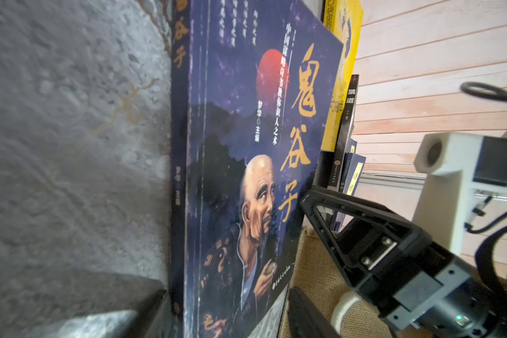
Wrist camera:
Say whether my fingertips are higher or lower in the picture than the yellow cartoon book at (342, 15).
lower
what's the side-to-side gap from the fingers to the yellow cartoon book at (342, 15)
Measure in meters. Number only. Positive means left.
-0.138
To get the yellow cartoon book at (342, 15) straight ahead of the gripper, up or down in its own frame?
up
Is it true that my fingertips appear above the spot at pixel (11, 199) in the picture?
no
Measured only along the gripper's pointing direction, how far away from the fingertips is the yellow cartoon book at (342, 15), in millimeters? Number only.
240
